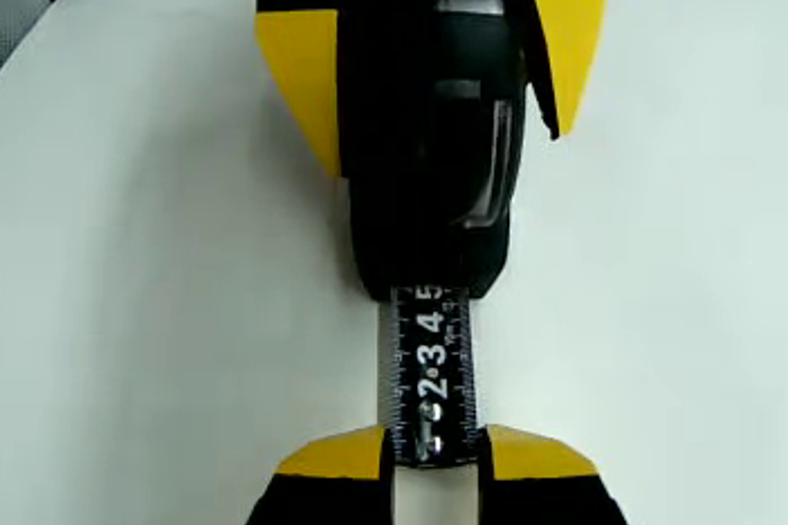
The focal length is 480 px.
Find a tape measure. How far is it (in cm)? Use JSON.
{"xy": [429, 402], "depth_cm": 12.0}
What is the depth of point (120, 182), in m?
0.17
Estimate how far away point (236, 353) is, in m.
0.14
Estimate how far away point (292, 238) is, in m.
0.16
